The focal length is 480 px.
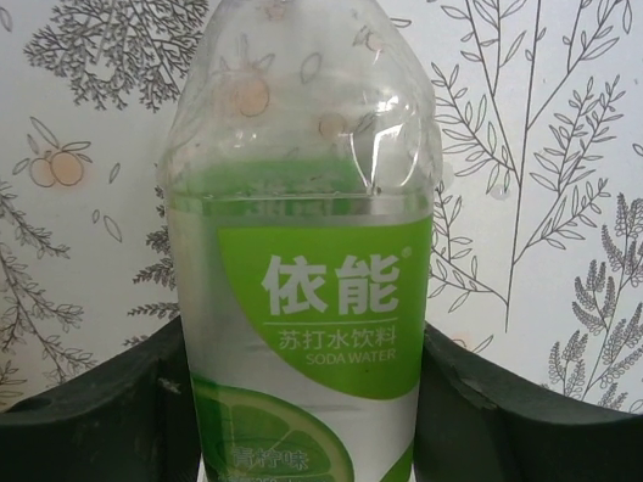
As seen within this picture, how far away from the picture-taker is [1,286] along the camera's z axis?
15.2 centimetres

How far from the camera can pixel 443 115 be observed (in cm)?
14.0

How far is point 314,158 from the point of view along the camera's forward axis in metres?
0.09

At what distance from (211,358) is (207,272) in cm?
2.0

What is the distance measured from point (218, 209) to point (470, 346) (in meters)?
0.12

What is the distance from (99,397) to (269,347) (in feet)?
0.11

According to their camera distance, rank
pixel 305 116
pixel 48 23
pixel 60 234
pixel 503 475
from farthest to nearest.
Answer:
pixel 60 234 → pixel 48 23 → pixel 305 116 → pixel 503 475

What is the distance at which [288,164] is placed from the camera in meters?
0.08

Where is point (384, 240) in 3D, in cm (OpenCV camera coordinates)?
(1.1, 0.0, 8.8)

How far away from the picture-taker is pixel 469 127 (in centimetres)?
14.1

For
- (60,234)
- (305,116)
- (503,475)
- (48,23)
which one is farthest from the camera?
(60,234)

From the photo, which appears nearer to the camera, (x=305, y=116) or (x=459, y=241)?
(x=305, y=116)

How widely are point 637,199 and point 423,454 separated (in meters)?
0.11

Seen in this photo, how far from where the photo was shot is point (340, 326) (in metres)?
0.09

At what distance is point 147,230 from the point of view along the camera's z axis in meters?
0.15

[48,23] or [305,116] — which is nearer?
[305,116]

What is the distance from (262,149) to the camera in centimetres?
8.5

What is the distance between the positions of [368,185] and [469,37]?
0.07 metres

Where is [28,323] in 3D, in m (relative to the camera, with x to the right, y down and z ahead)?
(-0.101, 0.028, 0.158)

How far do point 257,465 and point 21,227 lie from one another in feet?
0.34

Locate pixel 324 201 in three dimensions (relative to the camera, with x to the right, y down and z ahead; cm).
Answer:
(0.0, -0.7, 8.5)

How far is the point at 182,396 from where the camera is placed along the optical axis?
10.1 centimetres

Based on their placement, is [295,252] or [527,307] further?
[527,307]
